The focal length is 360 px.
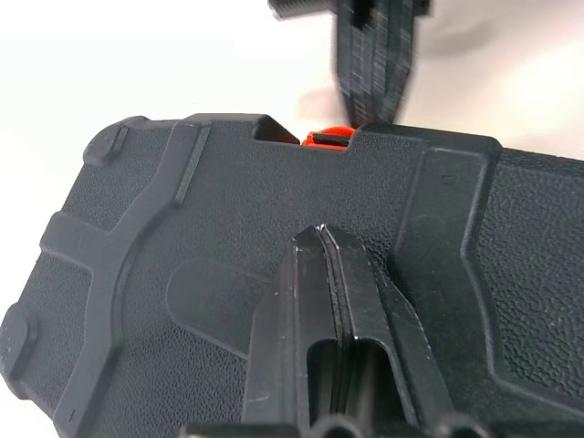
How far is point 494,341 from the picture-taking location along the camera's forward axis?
8.6 cm

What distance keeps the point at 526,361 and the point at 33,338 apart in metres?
0.182

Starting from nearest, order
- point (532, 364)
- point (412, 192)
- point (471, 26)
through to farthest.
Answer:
point (532, 364)
point (412, 192)
point (471, 26)

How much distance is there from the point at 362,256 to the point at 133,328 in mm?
91

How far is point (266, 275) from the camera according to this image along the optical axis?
0.367ft

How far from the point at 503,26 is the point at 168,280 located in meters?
0.188

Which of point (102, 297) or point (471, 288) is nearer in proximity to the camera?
point (471, 288)

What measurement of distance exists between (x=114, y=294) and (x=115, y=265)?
12 millimetres

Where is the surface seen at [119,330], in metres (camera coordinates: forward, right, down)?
(0.129, -0.061, 0.039)

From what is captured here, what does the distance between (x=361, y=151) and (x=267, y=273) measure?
4.8 cm

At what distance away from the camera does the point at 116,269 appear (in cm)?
14.1

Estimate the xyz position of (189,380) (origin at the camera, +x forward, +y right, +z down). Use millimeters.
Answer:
(110, -31, 49)

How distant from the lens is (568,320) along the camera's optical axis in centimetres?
8.4

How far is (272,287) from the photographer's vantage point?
2.88 inches

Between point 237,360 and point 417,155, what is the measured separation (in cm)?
8.0

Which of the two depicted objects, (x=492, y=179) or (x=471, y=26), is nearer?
(x=492, y=179)

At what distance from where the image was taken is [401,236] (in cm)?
10.1

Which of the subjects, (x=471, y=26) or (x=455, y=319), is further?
(x=471, y=26)

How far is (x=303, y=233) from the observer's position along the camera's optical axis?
89mm

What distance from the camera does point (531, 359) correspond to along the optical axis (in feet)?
0.274

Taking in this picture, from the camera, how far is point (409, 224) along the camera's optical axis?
0.333ft

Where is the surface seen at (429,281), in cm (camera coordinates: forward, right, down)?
(9.5, 3.6, 1.6)

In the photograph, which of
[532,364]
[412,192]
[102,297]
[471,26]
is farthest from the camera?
[471,26]
